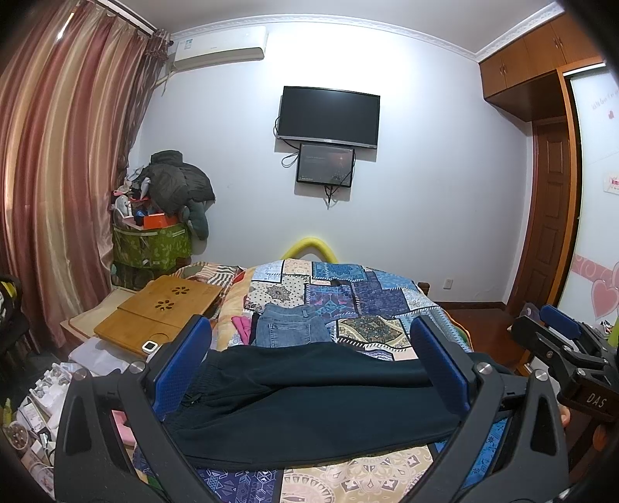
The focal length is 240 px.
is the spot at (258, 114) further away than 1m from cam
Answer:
yes
